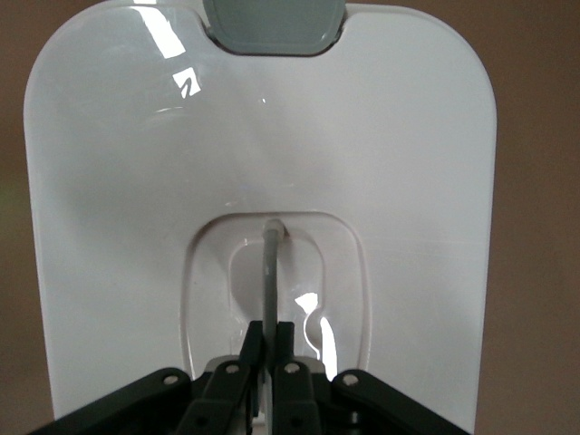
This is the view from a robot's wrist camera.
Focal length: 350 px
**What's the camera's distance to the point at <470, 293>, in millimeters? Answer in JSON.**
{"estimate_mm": 193}

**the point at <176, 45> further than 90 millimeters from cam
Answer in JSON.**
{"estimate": true}

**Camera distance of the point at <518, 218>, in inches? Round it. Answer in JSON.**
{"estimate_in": 17}

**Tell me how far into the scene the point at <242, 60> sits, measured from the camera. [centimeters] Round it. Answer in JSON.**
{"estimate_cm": 16}

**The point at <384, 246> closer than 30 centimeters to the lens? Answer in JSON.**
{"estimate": true}

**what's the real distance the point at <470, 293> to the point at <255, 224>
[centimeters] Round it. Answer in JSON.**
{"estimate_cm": 12}

